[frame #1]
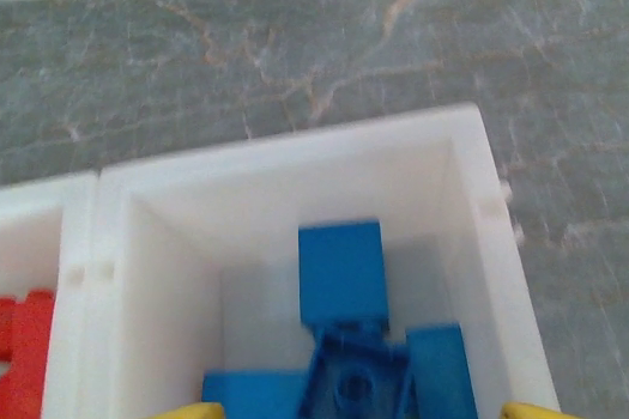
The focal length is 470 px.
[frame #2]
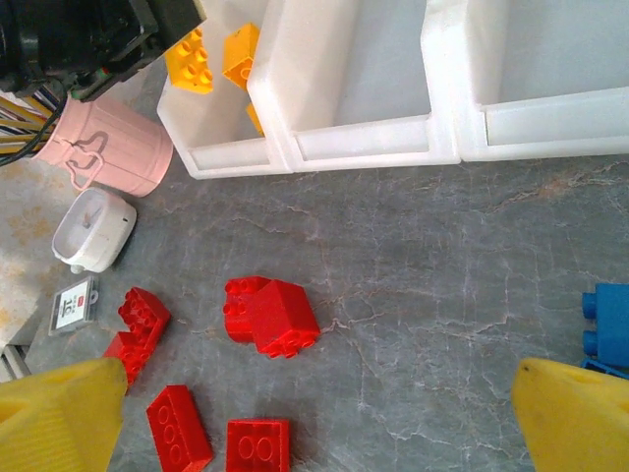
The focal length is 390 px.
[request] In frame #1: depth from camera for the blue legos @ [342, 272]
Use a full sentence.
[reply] The blue legos @ [342, 272] is at a depth of 173 millimetres.
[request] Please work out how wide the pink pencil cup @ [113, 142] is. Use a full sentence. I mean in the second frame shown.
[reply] To grasp the pink pencil cup @ [113, 142], the gripper must open about 116 millimetres.
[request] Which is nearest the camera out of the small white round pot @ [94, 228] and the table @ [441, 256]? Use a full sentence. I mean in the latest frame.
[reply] Of the small white round pot @ [94, 228] and the table @ [441, 256], nearest the camera position is the table.
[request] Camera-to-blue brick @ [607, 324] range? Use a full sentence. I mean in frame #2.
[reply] Looking through the camera, the blue brick @ [607, 324] is about 150 millimetres away.
